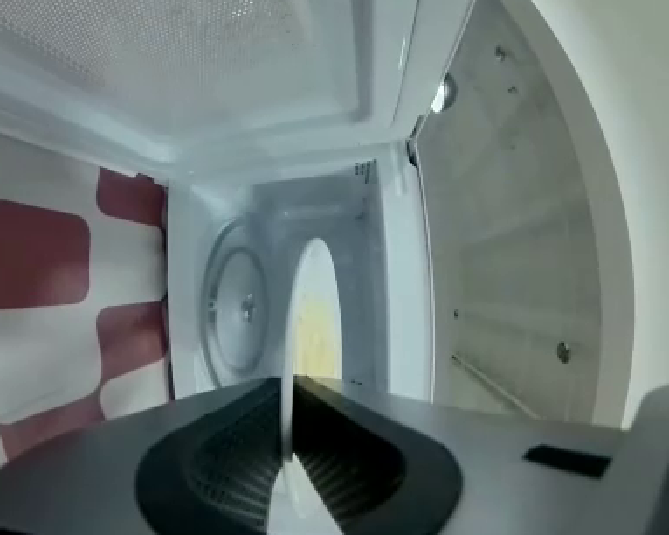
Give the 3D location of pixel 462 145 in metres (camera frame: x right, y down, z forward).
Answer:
(2.453, -2.204, 4.575)

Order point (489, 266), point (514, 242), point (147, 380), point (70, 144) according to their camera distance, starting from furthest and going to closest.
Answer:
1. point (489, 266)
2. point (514, 242)
3. point (147, 380)
4. point (70, 144)

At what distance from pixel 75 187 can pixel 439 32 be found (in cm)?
24.4

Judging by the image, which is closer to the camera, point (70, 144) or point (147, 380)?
point (70, 144)

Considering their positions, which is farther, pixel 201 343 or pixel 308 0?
pixel 201 343

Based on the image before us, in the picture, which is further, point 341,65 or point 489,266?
point 489,266

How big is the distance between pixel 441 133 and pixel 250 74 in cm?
624.5

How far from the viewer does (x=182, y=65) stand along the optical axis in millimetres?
93

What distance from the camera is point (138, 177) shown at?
198 mm

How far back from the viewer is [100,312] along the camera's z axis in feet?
0.53

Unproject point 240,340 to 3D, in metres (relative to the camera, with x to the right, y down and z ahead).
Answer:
(-0.120, 0.097, 0.324)

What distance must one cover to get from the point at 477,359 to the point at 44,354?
19.434 ft

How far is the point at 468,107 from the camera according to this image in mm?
3993

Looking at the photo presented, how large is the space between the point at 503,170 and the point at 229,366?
4516mm

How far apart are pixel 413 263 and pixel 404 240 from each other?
1.8cm

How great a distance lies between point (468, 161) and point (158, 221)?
5.35 metres

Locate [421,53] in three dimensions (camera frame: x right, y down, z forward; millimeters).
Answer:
(43, -93, 97)

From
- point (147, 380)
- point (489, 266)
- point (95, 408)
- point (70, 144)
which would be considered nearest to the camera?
point (70, 144)

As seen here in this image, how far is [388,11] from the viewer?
73 mm

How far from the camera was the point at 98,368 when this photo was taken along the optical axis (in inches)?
6.08

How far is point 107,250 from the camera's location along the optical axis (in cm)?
16.8

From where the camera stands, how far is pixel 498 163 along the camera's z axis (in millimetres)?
3679

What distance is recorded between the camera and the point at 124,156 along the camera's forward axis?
0.481 feet
